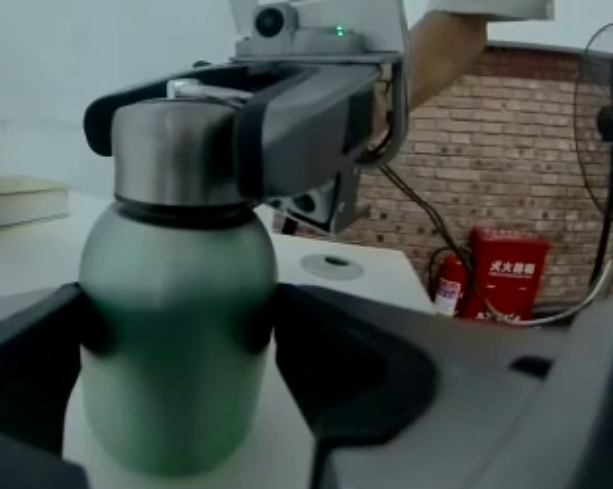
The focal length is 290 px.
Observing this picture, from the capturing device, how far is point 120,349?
0.233ft

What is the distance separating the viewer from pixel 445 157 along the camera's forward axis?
1736mm

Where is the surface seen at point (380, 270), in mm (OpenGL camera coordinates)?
(84, -31, -367)

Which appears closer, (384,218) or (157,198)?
(157,198)

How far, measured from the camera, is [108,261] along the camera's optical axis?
6.6cm

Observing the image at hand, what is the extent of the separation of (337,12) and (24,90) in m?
0.529

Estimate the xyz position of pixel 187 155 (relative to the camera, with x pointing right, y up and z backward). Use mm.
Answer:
(-27, 20, -64)

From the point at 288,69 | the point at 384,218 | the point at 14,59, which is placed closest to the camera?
the point at 288,69

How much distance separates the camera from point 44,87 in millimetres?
331

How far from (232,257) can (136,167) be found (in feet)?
0.112

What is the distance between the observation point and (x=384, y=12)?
0.128 metres

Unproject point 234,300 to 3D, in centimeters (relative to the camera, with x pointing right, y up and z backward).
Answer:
(-1.8, -1.5, -7.8)

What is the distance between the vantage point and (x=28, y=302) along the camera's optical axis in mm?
55

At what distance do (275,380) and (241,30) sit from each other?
162.5 centimetres

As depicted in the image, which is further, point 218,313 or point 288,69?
point 288,69

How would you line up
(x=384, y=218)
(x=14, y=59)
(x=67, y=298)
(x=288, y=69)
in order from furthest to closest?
(x=384, y=218) → (x=14, y=59) → (x=288, y=69) → (x=67, y=298)

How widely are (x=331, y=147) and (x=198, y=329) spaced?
0.060 m

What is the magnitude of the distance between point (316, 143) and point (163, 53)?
0.910m

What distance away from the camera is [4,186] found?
243 mm

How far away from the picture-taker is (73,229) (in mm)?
302

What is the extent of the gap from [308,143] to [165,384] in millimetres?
74

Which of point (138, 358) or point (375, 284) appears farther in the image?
point (375, 284)

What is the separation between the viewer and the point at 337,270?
35.0cm
